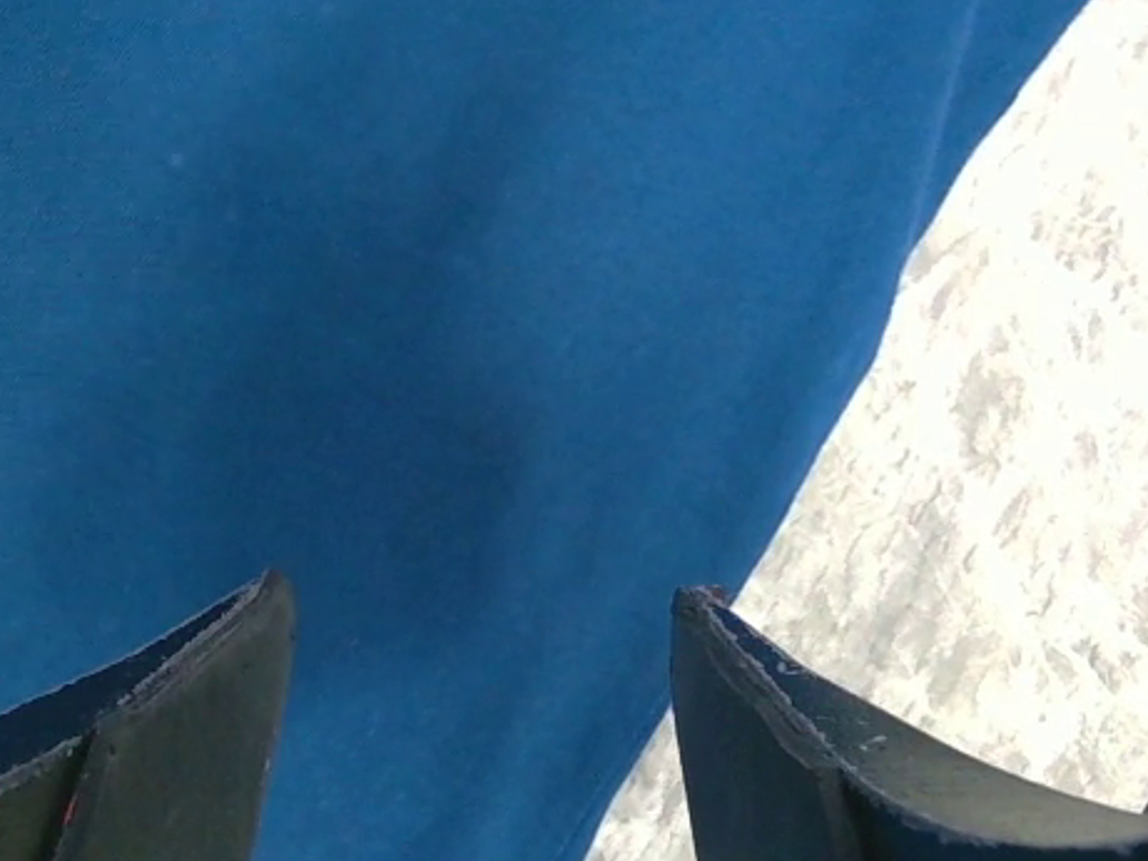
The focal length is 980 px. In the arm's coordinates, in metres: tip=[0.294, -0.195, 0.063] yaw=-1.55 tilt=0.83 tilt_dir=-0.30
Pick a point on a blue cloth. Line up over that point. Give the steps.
Blue cloth: pixel (424, 250)
Spot straight below the gripper: (407, 552)
Gap right in the picture ~ 0.003 m
Gap up in the picture ~ 0.060 m
Picture right, in the arm's axes = (cos(yaw), sin(yaw)) = (cos(-1.55), sin(-1.55)) = (0.021, -1.000)
Picture up, in the arm's axes = (-sin(yaw), cos(yaw)) = (1.000, 0.021)
Move = gap right * picture right + gap up * picture up = 0.003 * (0.021, -1.000) + 0.060 * (1.000, 0.021) = (0.060, -0.002) m
New position = tip + move = (0.294, -0.195) + (0.060, -0.002) = (0.354, -0.197) m
Distance to move = sqrt(0.060**2 + (-0.002)**2) = 0.060 m
Lined up before moving (within 0.02 m)? 0.060 >= 0.02, so no
